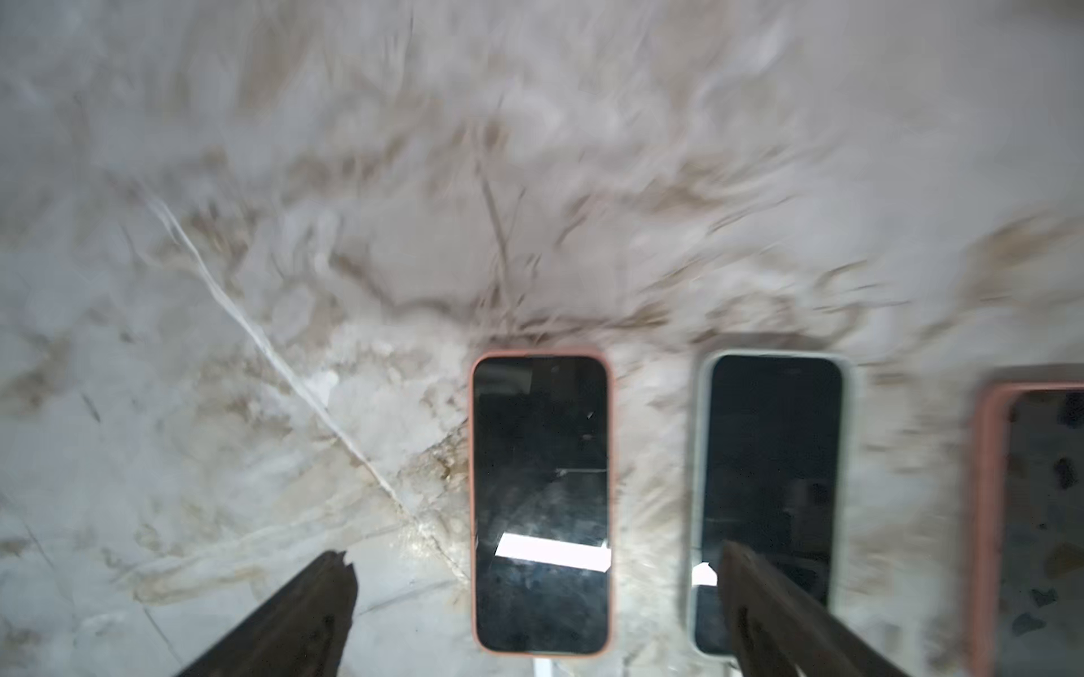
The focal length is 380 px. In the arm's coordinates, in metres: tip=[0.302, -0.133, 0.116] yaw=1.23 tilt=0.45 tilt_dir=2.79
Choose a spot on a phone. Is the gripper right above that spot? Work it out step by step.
Phone: pixel (540, 396)
Where the gripper would land: (535, 454)
Gap right in the image ≈ 0.003 m
Gap up in the image ≈ 0.028 m
Image right, in the arm's axes = (cos(yaw), sin(yaw)) = (cos(1.23), sin(1.23)) = (0.334, 0.942)
Image up, in the arm's axes = (-sin(yaw), cos(yaw)) = (-0.942, 0.334)
Move = gap right · image right + gap up · image up = 0.003 · (0.334, 0.942) + 0.028 · (-0.942, 0.334) = (-0.025, 0.012) m
New position = tip + move = (0.302, -0.133) + (-0.025, 0.012) = (0.277, -0.121) m
Length of the move = √((-0.025)² + 0.012²) = 0.028 m
Lined up (within 0.02 m)? 0.028 ≥ 0.02, so no
